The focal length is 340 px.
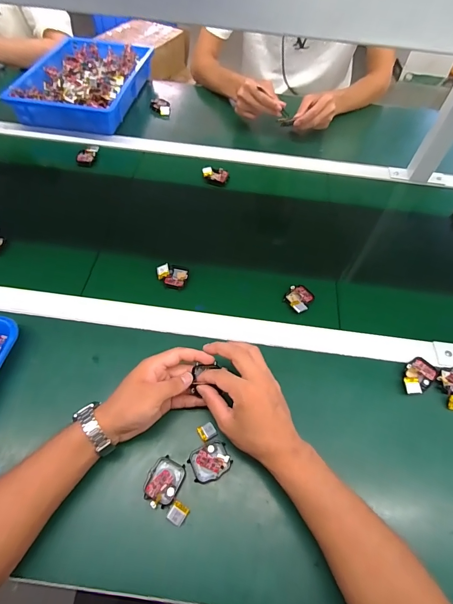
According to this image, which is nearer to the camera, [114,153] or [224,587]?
[224,587]

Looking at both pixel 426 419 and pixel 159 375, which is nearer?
pixel 159 375

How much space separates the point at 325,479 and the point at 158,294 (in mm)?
343

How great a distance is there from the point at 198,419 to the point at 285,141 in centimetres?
70.1

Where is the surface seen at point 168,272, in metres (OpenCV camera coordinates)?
(-0.094, -0.048, 0.545)

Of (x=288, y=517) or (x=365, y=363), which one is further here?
(x=365, y=363)

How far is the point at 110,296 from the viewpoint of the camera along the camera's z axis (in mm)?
532

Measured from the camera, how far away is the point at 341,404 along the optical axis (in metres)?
0.462

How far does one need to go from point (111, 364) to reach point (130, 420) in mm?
130

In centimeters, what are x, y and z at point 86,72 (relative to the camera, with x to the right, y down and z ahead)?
(-34.3, -56.1, 82.4)

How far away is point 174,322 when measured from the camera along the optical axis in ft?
1.678

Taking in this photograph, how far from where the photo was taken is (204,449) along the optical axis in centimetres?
40.7

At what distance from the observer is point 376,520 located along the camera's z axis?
335 mm

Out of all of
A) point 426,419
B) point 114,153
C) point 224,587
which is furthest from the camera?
point 114,153

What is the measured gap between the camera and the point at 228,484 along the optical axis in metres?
0.394

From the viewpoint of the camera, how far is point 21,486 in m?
0.331

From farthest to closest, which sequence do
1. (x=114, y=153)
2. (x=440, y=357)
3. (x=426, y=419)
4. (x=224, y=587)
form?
(x=114, y=153) → (x=440, y=357) → (x=426, y=419) → (x=224, y=587)

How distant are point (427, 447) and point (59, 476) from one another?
438mm

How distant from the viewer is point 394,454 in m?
0.429

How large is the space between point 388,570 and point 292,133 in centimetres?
85.6

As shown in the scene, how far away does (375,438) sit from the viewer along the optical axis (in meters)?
0.440

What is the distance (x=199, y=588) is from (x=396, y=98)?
2.772m

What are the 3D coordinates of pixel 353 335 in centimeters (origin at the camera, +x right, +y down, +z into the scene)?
(19.4, 5.1, 51.5)
